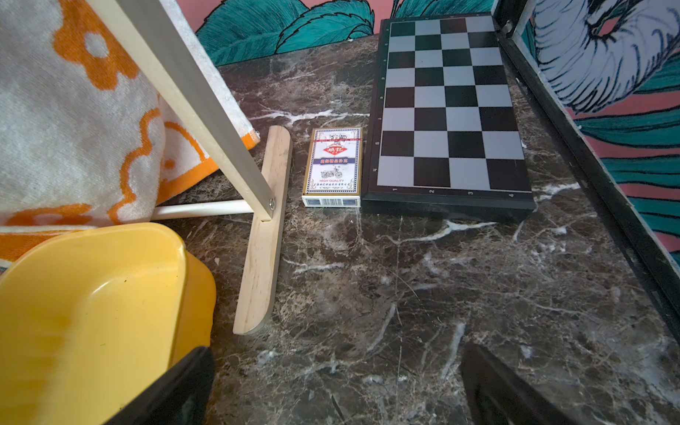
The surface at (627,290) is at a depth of 0.20 m.
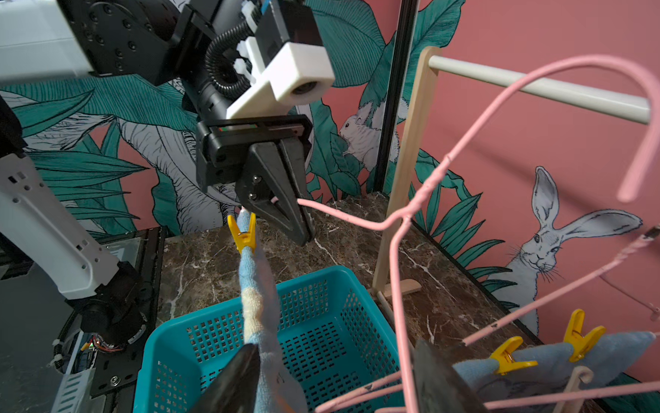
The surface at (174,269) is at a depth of 0.61 m.
